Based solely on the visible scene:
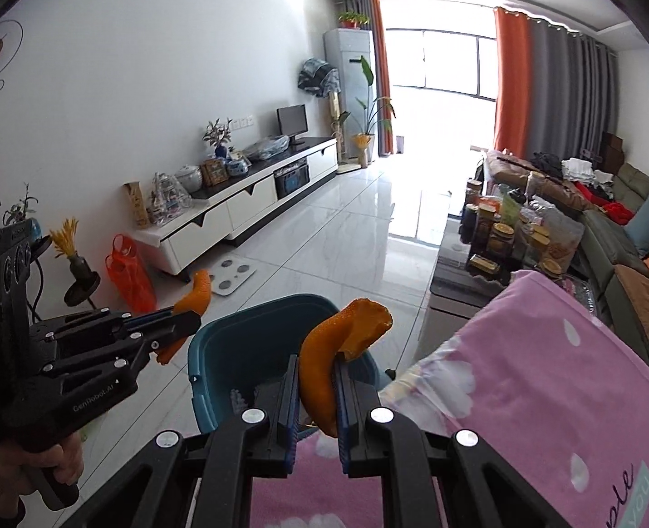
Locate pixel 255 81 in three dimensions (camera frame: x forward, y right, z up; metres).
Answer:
(1.975, -0.568, 1.588)

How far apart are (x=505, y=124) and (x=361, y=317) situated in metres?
3.648

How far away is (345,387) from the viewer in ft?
0.285

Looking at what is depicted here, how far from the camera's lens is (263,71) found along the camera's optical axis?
2015mm

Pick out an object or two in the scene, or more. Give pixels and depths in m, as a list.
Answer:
- pink flowered cloth [539,367]: 0.197 m
- teal bin [240,344]: 0.375 m

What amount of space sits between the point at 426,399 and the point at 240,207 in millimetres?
1794

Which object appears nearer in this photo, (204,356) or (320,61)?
(204,356)

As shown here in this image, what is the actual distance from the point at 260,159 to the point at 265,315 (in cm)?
201.5

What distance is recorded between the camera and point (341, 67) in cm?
259.0

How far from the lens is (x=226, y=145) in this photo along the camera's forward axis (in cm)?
189.6

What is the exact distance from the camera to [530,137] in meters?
2.417

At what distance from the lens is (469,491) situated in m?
0.041

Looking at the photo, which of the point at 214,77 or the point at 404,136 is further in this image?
the point at 404,136

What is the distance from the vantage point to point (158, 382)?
3.221ft

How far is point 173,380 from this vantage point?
3.271 feet

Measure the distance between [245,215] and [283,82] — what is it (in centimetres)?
150.1

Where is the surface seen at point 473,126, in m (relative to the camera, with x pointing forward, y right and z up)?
(3.242, 2.117, 2.024)

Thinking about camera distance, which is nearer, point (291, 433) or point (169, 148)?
point (291, 433)
